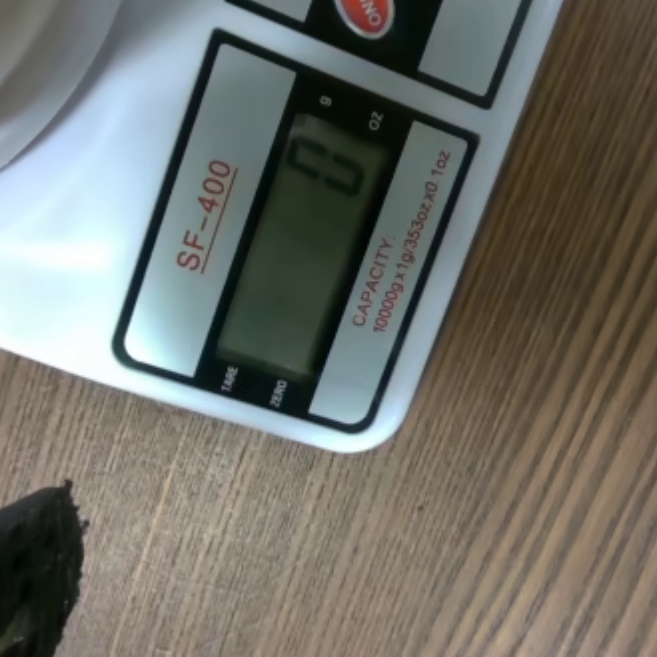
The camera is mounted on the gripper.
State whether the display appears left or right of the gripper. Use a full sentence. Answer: In the photo, the display is found to the left of the gripper.
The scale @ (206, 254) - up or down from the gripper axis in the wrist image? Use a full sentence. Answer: To aim directly at the scale, the end effector must shift, in its own camera frame, up.
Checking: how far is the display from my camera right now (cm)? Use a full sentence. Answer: The depth of the display is 13.1cm.
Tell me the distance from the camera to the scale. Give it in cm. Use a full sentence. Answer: By my estimate, the scale is 12.8cm from the camera.
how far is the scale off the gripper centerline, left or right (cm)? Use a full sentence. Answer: The left/right displacement of the scale relative to the tool tip is 3.7cm to the left.
